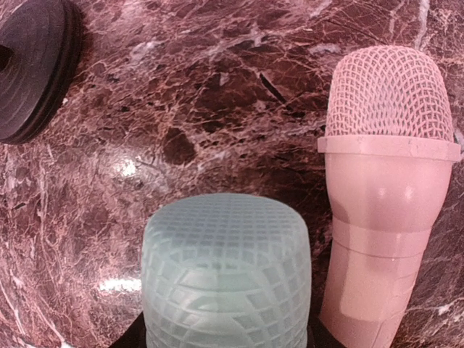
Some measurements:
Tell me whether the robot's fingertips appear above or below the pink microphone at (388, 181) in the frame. The robot's fingertips appear below the pink microphone at (388, 181) in the frame.
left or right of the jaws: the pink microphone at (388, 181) Confirmed: right.
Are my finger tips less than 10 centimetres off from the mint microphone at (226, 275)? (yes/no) Yes.
